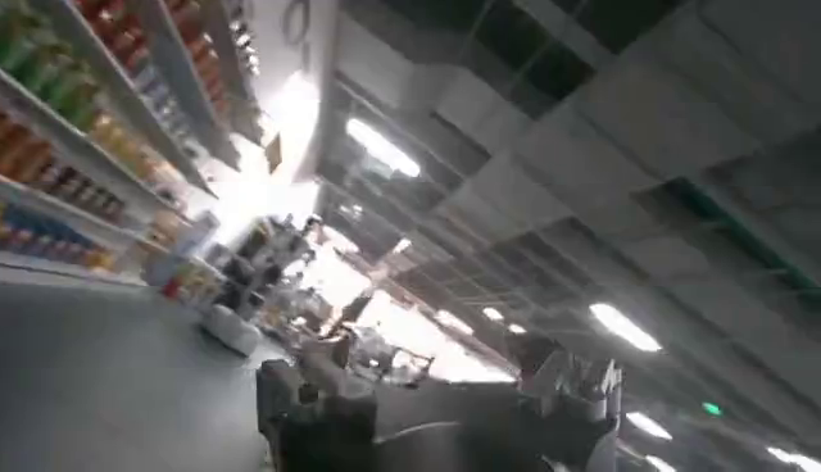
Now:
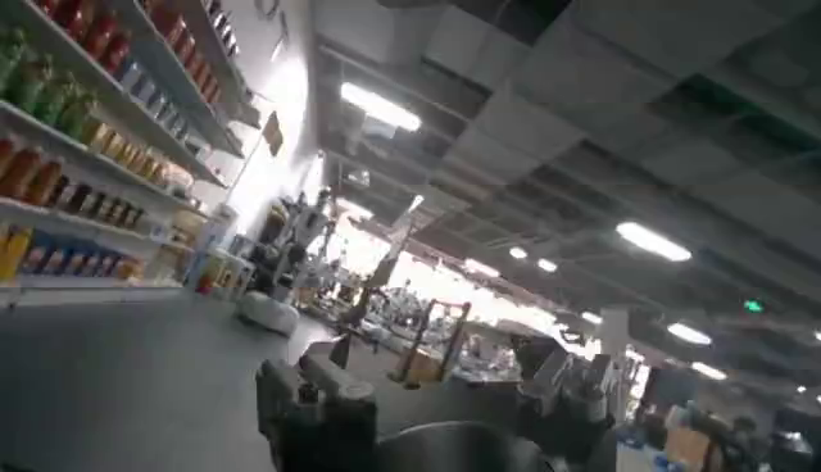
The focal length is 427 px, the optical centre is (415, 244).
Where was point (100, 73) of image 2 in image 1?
[113, 66]
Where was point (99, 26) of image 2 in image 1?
[123, 25]
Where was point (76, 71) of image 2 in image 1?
[91, 62]
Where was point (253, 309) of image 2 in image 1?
[215, 323]
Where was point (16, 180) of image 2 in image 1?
[4, 153]
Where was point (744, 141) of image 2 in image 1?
[719, 247]
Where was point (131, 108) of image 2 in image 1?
[136, 104]
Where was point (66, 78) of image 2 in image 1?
[79, 67]
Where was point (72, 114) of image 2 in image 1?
[76, 101]
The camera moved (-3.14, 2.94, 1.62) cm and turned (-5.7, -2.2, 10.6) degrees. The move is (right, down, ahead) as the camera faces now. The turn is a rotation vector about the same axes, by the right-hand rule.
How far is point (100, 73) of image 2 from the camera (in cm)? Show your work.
Same point in image 1: (113, 66)
Lens distortion: small
Without the rotation = (113, 66) rotated by (5.7, 2.2, -10.6) degrees = (94, 79)
Shift in x = 94 - 100 = -6 px, too small to triangulate
Depth ≈ 173.2 cm
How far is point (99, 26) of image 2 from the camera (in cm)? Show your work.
Same point in image 1: (123, 25)
Lens distortion: small
Without the rotation = (123, 25) rotated by (5.7, 2.2, -10.6) degrees = (93, 35)
Shift in y = 35 - 26 = 9 px, too small to triangulate
Depth ≈ 173.6 cm
